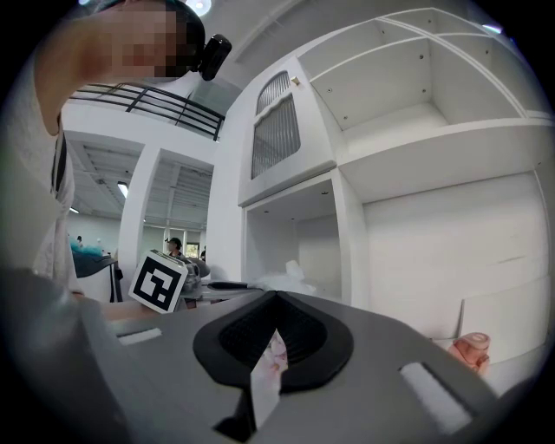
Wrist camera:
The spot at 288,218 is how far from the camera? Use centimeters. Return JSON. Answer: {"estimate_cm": 48.2}
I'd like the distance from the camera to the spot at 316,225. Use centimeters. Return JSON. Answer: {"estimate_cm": 48.5}
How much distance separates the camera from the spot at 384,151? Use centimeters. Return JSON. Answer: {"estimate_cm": 15.2}
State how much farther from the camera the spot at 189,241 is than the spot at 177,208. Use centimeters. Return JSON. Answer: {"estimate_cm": 140.7}
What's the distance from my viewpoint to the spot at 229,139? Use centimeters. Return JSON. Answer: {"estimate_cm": 139.1}
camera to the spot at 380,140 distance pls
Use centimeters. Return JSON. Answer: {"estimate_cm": 33.7}
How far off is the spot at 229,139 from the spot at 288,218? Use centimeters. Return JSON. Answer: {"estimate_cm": 150.6}
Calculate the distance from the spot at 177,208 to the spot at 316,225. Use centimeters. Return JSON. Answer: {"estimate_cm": 384.5}
